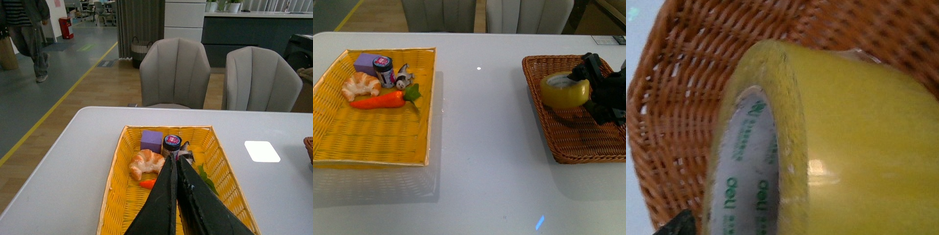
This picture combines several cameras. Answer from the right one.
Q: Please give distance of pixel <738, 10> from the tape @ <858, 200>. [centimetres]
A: 15.4 centimetres
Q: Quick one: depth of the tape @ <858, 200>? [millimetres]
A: 70 millimetres
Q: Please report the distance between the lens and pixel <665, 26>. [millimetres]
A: 198 millimetres
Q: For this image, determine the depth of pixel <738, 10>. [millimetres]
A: 199 millimetres
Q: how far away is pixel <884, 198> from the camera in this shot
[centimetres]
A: 7.2 centimetres
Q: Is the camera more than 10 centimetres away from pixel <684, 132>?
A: yes
